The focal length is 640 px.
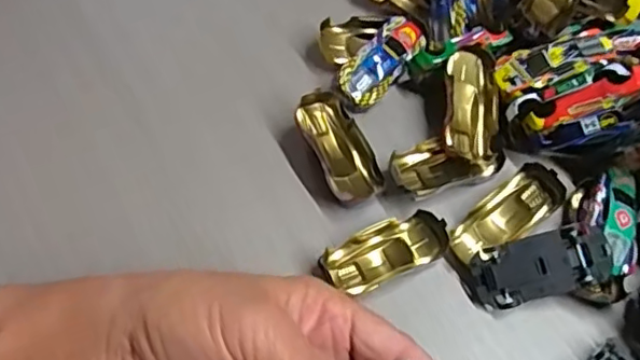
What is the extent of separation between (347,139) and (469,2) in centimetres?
10.7

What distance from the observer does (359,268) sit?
323 millimetres

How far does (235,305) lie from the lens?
21.8 centimetres

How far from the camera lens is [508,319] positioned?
1.036 ft

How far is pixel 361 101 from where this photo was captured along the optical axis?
0.35 meters

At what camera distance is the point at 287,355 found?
0.21m

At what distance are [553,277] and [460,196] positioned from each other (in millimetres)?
63

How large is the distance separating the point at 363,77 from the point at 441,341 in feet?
0.48

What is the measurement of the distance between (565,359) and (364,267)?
0.346 ft

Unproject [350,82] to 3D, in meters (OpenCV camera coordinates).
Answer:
(0.017, -0.054, 0.352)

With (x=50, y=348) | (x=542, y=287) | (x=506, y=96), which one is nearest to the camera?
(x=50, y=348)

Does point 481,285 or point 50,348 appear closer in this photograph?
point 50,348

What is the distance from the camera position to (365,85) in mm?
355

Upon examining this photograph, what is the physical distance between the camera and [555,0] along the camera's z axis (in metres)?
0.38

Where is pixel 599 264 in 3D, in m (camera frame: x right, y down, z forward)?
(0.133, 0.040, 0.303)

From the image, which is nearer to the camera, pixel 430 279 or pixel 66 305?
pixel 66 305

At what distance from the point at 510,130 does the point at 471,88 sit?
0.104 feet

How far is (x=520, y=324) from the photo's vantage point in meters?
0.32

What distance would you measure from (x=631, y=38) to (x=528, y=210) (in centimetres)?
12.2

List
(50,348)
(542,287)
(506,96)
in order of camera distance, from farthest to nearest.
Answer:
(506,96), (542,287), (50,348)

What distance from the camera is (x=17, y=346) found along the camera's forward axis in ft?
0.80

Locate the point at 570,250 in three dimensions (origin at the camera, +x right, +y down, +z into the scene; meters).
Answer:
(0.120, 0.034, 0.305)
